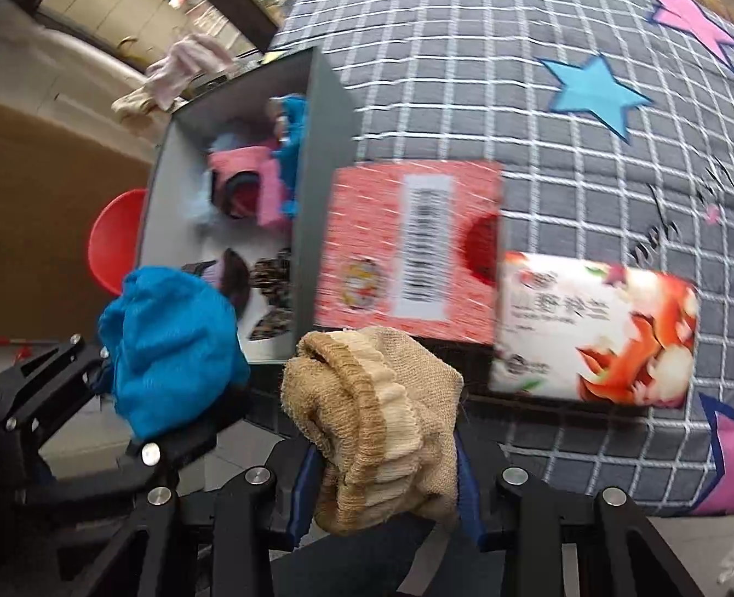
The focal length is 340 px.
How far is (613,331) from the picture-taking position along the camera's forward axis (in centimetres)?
16.8

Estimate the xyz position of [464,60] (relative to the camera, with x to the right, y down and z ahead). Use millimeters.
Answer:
(101, -266, 295)

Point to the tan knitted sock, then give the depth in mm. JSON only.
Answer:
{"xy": [372, 427], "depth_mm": 79}

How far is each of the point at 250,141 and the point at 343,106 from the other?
121mm

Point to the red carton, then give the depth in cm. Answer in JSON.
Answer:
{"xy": [411, 251], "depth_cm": 13.5}

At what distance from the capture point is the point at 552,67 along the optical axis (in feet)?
0.850

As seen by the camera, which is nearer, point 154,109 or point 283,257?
point 283,257

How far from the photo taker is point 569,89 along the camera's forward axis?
25.2cm

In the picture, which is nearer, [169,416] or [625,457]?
[169,416]

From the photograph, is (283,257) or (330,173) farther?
(283,257)

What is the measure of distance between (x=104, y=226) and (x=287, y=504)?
2.627 ft

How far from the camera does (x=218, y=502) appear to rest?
0.063m

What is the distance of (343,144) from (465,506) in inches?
11.93

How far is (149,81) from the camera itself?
1.933 ft

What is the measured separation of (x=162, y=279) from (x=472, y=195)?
12.2 centimetres

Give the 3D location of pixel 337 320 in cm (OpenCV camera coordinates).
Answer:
(-1.3, 0.9, 14.3)

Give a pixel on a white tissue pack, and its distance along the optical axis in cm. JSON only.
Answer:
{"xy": [597, 328], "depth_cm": 17.2}

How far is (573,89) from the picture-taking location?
0.820 feet

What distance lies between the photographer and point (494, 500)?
66 mm

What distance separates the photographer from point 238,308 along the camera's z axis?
0.327 metres
